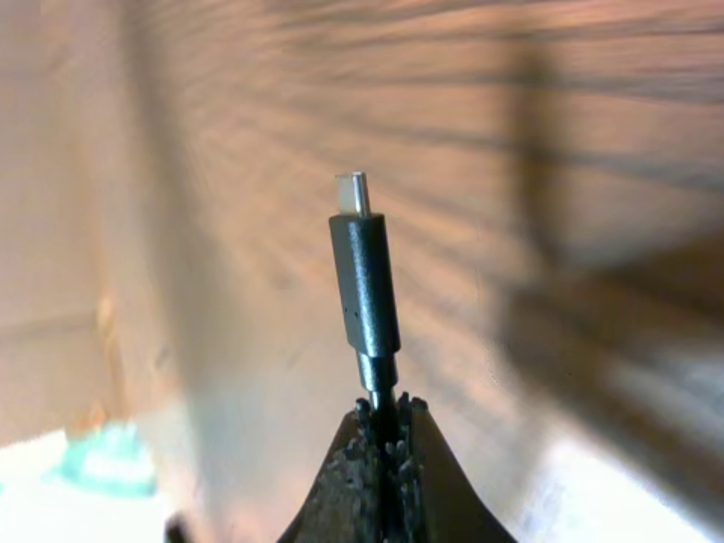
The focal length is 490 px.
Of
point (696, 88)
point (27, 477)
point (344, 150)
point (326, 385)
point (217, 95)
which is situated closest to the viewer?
point (696, 88)

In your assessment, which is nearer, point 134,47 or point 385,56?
point 385,56

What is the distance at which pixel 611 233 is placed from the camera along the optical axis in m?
0.077

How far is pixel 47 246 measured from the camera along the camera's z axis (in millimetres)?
749

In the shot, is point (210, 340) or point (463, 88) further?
point (210, 340)

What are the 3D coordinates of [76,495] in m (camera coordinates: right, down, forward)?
(-0.505, 0.396, 0.871)

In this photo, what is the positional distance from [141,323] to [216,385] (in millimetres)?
242

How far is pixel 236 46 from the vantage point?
182mm

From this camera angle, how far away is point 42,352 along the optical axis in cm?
77.9

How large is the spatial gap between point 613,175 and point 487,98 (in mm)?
29

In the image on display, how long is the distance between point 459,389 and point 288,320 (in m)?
0.090

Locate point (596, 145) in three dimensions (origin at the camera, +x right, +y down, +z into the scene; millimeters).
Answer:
(37, -20, 76)

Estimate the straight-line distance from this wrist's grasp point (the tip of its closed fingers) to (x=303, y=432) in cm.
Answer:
11.1

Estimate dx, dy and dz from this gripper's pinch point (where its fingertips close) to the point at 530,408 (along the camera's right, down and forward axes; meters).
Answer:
(0.032, -0.007, 0.003)

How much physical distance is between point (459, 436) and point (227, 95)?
158 millimetres

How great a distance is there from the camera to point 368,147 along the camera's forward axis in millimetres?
125

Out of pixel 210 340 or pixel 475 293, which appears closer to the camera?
pixel 475 293

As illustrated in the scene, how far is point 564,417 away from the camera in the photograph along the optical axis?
0.091m

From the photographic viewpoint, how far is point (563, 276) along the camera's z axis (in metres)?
0.086

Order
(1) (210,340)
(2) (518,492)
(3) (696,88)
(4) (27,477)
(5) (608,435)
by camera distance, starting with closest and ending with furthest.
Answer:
1. (3) (696,88)
2. (5) (608,435)
3. (2) (518,492)
4. (1) (210,340)
5. (4) (27,477)

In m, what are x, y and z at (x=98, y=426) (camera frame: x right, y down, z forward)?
(-0.456, 0.268, 0.856)

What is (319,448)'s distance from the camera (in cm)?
18.8

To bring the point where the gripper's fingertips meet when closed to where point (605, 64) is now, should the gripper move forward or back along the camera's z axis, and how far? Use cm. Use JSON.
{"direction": "back", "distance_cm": 2.2}

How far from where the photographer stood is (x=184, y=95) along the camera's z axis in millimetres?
243

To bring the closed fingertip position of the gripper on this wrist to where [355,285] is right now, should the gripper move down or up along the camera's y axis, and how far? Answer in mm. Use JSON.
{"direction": "up", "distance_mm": 32}

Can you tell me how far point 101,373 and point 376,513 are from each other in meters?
0.907

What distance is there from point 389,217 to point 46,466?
3.122 ft
